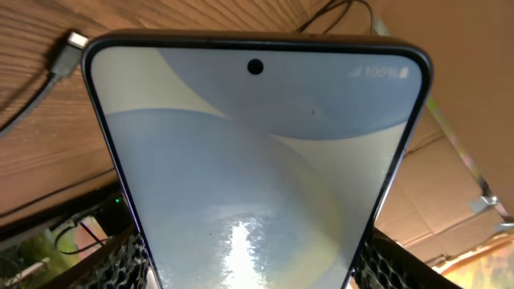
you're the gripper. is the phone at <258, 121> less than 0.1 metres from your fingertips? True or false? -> true
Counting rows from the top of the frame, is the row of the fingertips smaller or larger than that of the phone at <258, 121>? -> larger
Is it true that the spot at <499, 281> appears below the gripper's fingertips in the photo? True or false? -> true
